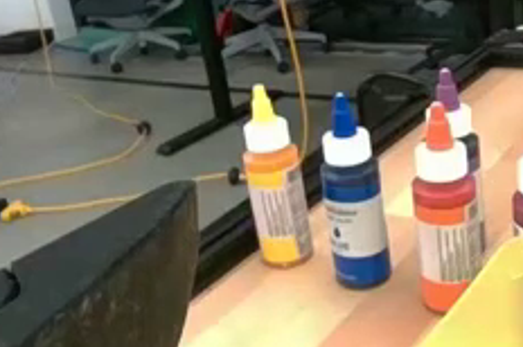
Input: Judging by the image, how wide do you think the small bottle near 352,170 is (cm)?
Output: 3.6 cm
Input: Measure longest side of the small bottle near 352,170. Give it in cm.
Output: 12.3 cm
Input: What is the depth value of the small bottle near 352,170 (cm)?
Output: 43.6 cm
